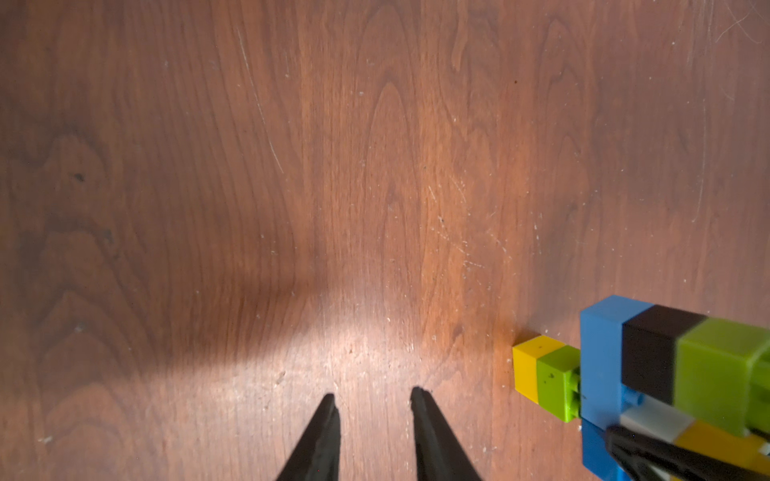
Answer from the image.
Q1. Name the horizontal side of the gripper, as seen in the picture, where the short yellow-and-green stub seen at (546, 374) is.
A1. Right.

Q2. Tell me the move, in the camera's own directions (left/right, up/down, forward/back), that brings the short yellow-and-green stub seen at (546, 374) to where the blue crossbar seen at (600, 358) is.
A2. 12 mm right / 21 mm up / 28 mm back.

Q3. Would the gripper need to travel left to come in line with the black brick seen at (650, 358), which stays still?
A3. No.

